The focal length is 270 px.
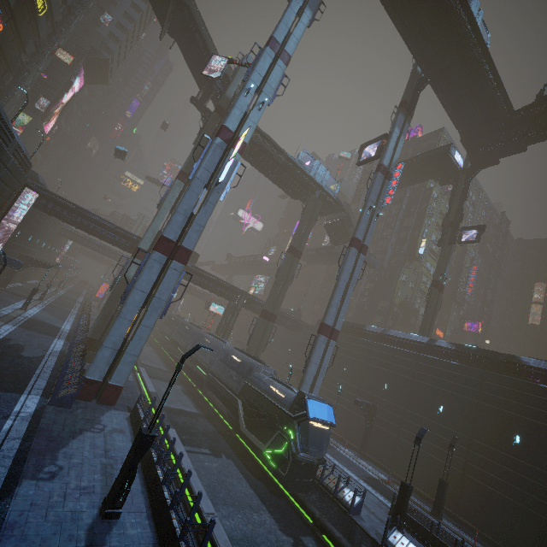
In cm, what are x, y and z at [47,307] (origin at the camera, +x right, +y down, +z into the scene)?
(-2932, 438, 3547)

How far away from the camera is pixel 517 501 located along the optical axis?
20219mm

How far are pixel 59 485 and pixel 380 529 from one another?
1554cm

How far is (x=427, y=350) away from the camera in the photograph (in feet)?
98.2

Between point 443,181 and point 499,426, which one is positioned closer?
point 499,426

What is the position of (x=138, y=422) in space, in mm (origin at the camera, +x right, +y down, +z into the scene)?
(-6910, 7656, 14039)

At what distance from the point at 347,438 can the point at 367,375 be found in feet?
24.6

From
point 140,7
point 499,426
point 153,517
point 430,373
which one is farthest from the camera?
point 140,7

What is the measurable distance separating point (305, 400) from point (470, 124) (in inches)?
1558

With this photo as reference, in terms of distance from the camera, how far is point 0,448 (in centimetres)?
933

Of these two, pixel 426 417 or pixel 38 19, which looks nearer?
pixel 426 417

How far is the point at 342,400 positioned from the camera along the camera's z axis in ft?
114

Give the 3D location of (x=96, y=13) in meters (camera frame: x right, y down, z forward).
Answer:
(-34.29, -50.31, 52.88)

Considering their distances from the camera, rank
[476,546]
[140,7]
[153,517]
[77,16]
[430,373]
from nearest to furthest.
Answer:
[153,517] → [476,546] → [430,373] → [77,16] → [140,7]

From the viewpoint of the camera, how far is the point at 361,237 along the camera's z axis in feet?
89.2

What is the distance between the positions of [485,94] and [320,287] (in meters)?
41.7

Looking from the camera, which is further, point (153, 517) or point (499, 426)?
point (499, 426)

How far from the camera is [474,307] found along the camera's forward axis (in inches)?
2653

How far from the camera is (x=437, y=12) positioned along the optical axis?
26250mm

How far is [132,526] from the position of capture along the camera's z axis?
8.44 m

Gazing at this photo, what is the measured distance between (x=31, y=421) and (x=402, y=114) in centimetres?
3939

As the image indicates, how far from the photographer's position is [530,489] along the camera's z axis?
19875 mm

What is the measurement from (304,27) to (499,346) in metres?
86.8
